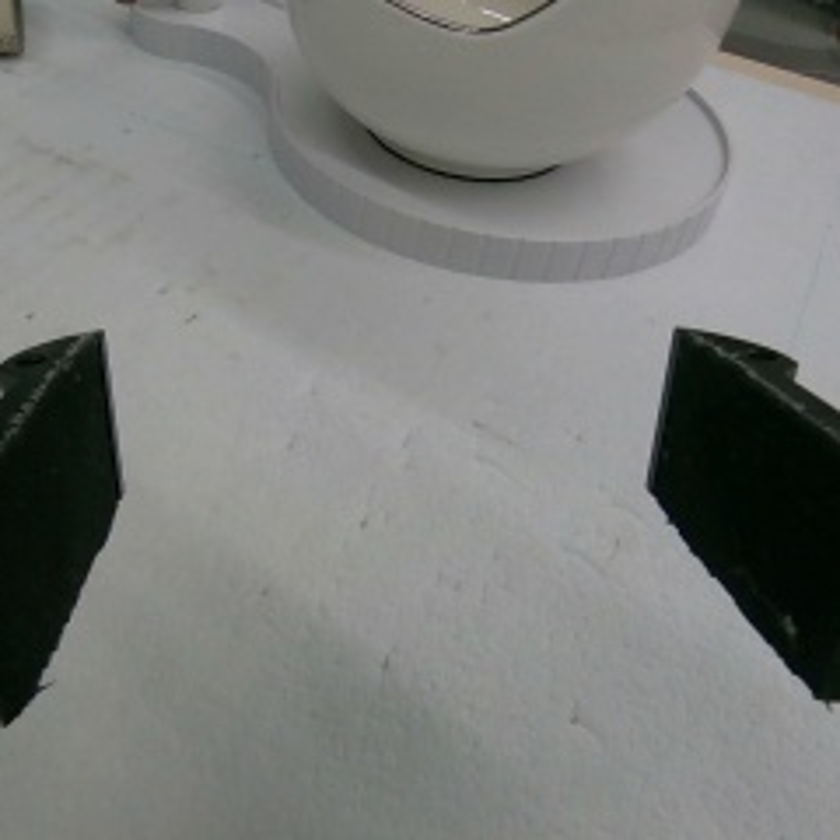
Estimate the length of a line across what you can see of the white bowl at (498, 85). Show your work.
Physical size ≈ 10.1 cm
Opposite edges: (327, 89), (684, 89)
Size in pixels = 684 - 327 = 357 px
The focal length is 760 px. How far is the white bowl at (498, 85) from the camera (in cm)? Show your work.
Depth = focal length × physical size / size in pixels = 760 × 10.1 / 357 = 21.5 cm
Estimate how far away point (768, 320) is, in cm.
23.0
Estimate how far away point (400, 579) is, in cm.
16.3
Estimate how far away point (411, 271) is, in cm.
23.2
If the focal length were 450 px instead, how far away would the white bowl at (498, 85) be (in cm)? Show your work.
Depth = focal length × physical size / size in pixels = 450 × 10.1 / 357 = 12.7 cm
